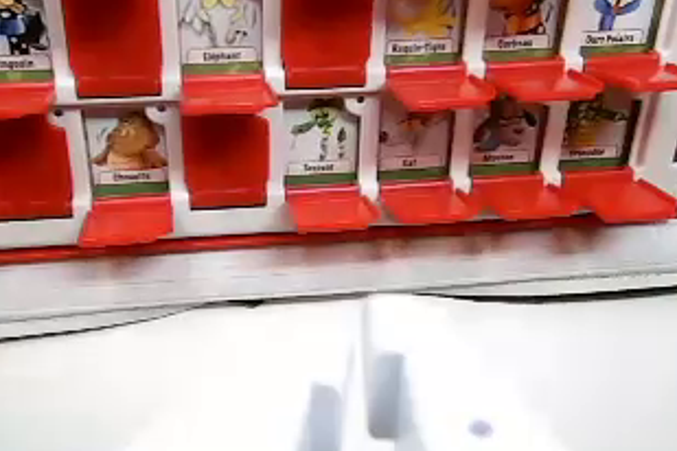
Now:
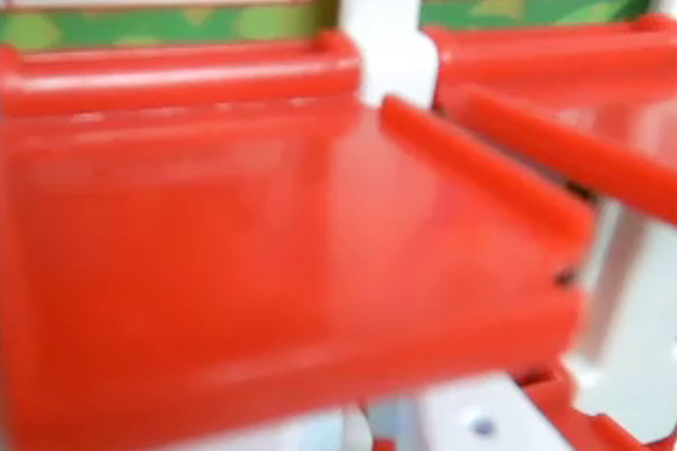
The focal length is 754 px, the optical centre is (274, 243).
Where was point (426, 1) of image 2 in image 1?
[582, 47]
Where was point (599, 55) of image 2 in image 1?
[630, 60]
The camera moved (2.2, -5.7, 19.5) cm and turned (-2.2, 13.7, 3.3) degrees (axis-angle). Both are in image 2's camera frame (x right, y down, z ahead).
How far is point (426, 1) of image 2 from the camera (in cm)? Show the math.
Same point in image 1: (582, 47)
Lens distortion: small
Without the rotation = (582, 47) rotated by (2.2, -13.7, -3.3) degrees = (377, 18)
Disparity in x = 377 - 426 = -49 px
Pixels from centre = 377 - 274 = 103 px
Depth = (focal length * move right - pixels from centre * move ahead) / disparity = (754 * 2.2 - 103 * 19.5) / (-49) = (1658.8 - 2008.5) / (-49) = -349.7 / (-49) = 7.1 cm
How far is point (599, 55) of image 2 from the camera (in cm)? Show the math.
Same point in image 1: (630, 60)
Lens distortion: small
Without the rotation = (630, 60) rotated by (2.2, -13.7, -3.3) degrees = (420, 30)
Disparity in x = 420 - 599 = -179 px
Pixels from centre = 420 - 274 = 146 px
Depth = (focal length * move right - pixels from centre * move ahead) / disparity = (754 * 2.2 - 146 * 19.5) / (-179) = (1658.8 - 2847) / (-179) = -1188.2 / (-179) = 6.6 cm
